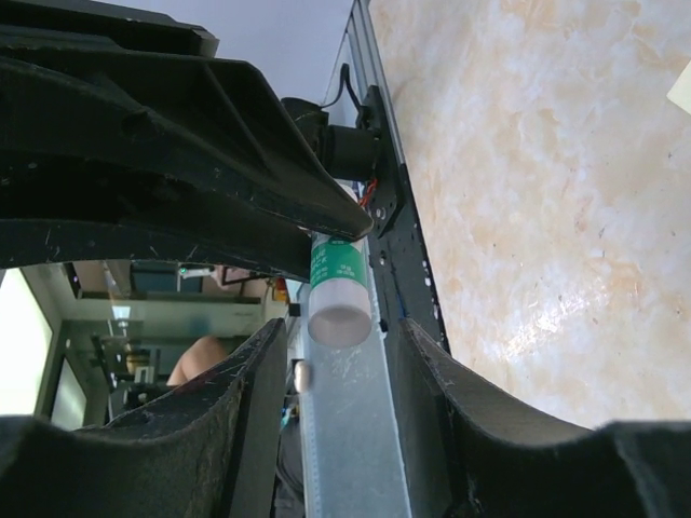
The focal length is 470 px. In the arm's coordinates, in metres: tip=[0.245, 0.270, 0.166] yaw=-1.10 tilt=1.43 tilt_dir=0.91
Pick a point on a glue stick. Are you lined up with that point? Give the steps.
Glue stick: pixel (339, 318)
Spot straight below the gripper: (685, 339)
Error right in the picture ≈ 0.010 m, ignoring height (the point only appears left of the landing spot because of the viewpoint)
Error up in the picture ≈ 0.000 m
Picture right, in the arm's axes = (cos(yaw), sin(yaw)) = (cos(-1.10), sin(-1.10)) = (0.454, -0.891)
Picture up, in the arm's axes = (-sin(yaw), cos(yaw)) = (0.891, 0.454)
Move = error right · picture right + error up · picture up = 0.010 · (0.454, -0.891) + 0.000 · (0.891, 0.454) = (0.005, -0.009) m
New position = tip + move = (0.245, 0.270) + (0.005, -0.009) = (0.250, 0.261) m
Distance to move = √(0.005² + (-0.009)²) = 0.010 m
Lined up (within 0.02 m)? 0.010 < 0.02, so yes
